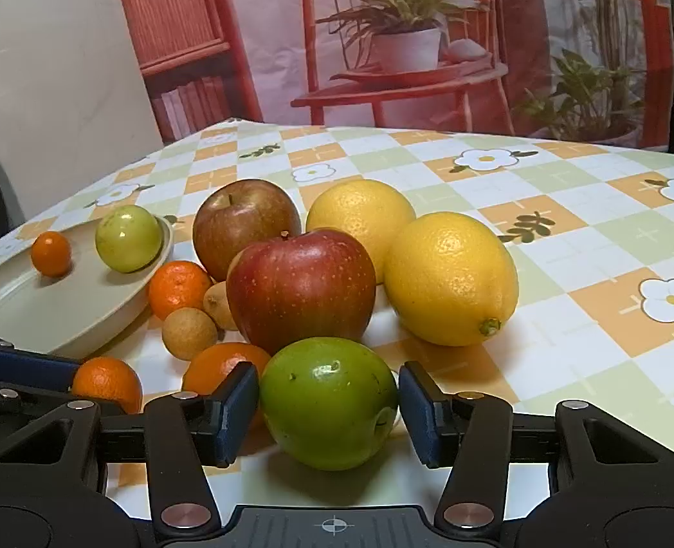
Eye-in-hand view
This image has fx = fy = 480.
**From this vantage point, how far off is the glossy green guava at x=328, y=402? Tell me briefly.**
From the lens, the glossy green guava at x=328, y=402 is about 13.2 cm away.

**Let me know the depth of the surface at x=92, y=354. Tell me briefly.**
The range from the camera to the surface at x=92, y=354 is 24.6 cm.

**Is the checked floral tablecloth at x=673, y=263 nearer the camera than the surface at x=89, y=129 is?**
yep

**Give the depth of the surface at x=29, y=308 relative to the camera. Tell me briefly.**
The estimated depth of the surface at x=29, y=308 from the camera is 30.3 cm.

